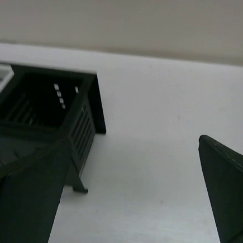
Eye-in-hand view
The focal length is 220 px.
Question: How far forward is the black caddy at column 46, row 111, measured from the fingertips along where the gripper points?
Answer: 124 millimetres

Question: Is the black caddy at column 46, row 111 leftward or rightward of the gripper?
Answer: left

